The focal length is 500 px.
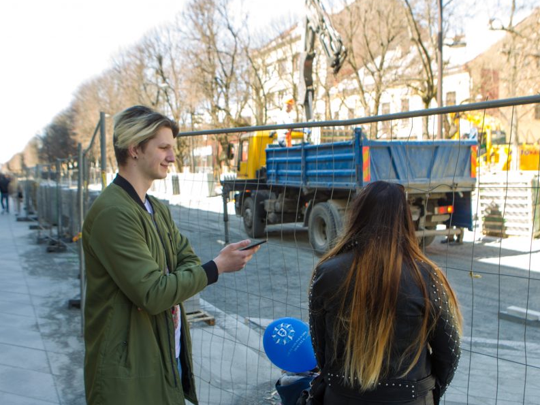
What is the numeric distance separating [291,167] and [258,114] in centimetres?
2081

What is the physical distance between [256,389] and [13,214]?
75.6 feet

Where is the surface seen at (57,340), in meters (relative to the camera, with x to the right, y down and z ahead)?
(-2.10, 1.37, 4.98)

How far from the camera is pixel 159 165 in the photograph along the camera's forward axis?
6.37 feet

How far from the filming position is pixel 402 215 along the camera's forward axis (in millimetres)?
1689

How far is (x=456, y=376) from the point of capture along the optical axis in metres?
3.99

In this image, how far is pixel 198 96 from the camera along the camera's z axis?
3260cm

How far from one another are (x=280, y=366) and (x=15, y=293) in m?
5.63

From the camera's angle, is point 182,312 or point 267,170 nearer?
point 182,312

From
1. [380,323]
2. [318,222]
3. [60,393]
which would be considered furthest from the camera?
[318,222]

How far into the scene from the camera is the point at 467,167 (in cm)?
963

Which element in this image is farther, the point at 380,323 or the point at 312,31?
the point at 312,31

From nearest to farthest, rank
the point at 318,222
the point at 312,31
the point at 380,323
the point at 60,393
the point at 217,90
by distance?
the point at 380,323
the point at 60,393
the point at 318,222
the point at 312,31
the point at 217,90

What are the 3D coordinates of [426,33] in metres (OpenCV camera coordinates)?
(6.63, -7.18, 21.37)

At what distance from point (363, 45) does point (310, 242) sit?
16982mm

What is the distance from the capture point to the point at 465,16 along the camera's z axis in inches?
801

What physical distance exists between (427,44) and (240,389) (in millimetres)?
22650

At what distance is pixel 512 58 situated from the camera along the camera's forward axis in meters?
19.7

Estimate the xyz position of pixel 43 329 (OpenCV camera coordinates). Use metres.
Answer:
(-2.38, 1.34, 5.30)

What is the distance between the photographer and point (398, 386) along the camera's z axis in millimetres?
1666

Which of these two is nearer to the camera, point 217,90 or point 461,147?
point 461,147

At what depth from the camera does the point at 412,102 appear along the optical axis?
94.5 ft

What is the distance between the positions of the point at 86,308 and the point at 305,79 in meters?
12.8
